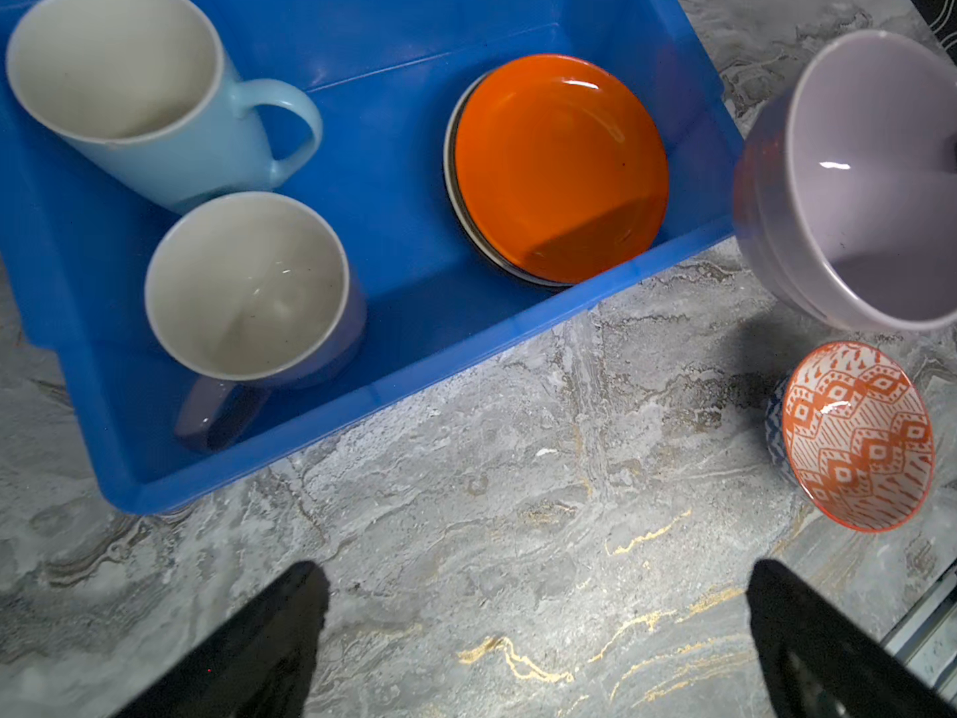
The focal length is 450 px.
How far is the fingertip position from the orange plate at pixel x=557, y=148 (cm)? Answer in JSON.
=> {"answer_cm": 28.9}
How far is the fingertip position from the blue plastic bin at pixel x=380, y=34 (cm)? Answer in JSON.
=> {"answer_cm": 35.0}
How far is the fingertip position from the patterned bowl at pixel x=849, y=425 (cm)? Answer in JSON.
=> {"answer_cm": 34.7}
